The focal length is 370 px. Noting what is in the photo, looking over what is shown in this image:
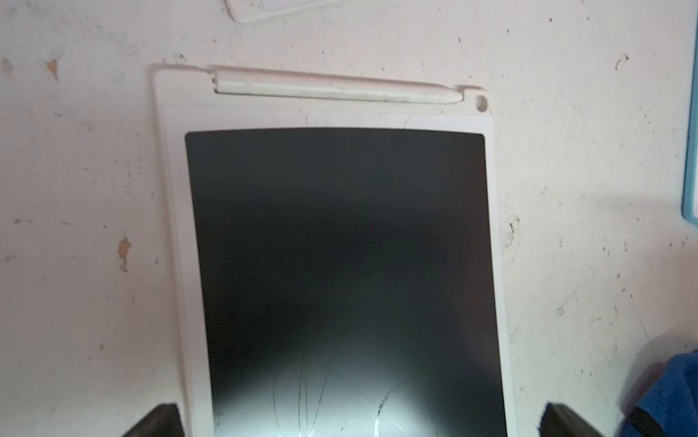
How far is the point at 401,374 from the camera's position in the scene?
0.170m

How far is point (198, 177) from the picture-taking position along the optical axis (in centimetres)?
14.2

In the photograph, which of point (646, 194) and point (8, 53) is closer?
point (8, 53)

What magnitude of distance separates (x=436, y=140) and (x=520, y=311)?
96 millimetres

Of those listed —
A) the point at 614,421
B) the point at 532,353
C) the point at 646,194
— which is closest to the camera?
the point at 532,353

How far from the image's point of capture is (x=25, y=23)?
125 mm

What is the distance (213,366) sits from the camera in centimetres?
14.1

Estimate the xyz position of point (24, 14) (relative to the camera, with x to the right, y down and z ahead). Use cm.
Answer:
(-10.7, -6.3, 12.5)

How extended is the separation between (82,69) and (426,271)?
0.155 m

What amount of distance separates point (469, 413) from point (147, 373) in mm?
143

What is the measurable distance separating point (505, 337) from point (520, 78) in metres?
0.133

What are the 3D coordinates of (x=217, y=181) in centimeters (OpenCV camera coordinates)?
(-5.0, -1.3, 14.4)

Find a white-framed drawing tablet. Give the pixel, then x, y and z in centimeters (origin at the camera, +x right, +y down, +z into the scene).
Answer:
(342,255), at (-0.3, 1.5, 16.2)

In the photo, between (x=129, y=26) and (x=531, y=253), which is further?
(x=531, y=253)

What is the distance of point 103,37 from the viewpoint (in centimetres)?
13.3

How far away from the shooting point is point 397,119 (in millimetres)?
176

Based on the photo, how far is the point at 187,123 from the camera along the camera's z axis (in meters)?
0.142

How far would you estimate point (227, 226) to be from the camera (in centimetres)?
14.5
